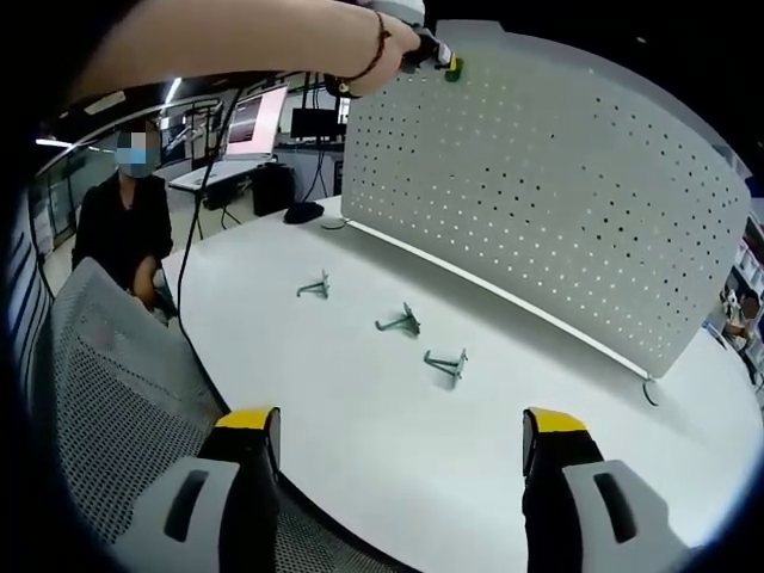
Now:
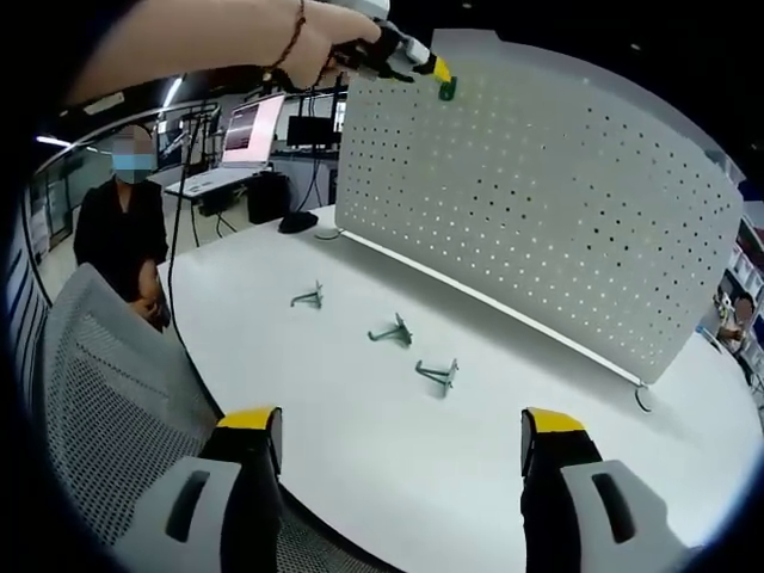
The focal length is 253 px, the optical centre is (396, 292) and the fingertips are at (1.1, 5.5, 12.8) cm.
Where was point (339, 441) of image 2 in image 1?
[345, 434]
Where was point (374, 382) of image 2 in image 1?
[381, 373]
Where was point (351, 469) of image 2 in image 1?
[357, 463]
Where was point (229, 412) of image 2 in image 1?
[233, 407]
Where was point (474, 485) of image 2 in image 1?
[482, 479]
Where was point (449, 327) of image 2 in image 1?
[458, 317]
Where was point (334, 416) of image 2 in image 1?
[340, 408]
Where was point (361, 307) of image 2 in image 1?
[368, 296]
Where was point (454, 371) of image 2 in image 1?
[463, 362]
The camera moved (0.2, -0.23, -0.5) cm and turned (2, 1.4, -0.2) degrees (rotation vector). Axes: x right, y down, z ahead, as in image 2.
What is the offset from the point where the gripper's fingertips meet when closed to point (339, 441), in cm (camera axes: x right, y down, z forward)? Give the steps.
In image 1: (345, 434)
Lens distortion: too large to triangulate
Depth ≈ 18.5 cm
Right of the camera ≈ -4.8 cm
Down from the camera ≈ 12.7 cm
From the fingertips = (right, down, depth) - fingertips = (-4.8, 12.7, 18.5) - (1.1, 5.5, 12.8) = (-5.9, 7.2, 5.7) cm
If I closed now, would that point be between the fingertips? no
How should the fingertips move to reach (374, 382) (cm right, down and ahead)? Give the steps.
In image 1: (381, 373)
Lens distortion: small
With the camera's turn undone = (381, 373) rotated by (-2, -1.4, 0.2) degrees = (374, 383)
Disparity in y = 383 - 382 = 1 px, too small to triangulate
Depth ≈ 24.3 cm
Right of the camera ≈ -2.2 cm
Down from the camera ≈ 9.1 cm
From the fingertips = (right, down, depth) - fingertips = (-2.2, 9.1, 24.3) - (1.1, 5.5, 12.8) = (-3.3, 3.6, 11.5) cm
If I closed now, would that point be between the fingertips? no
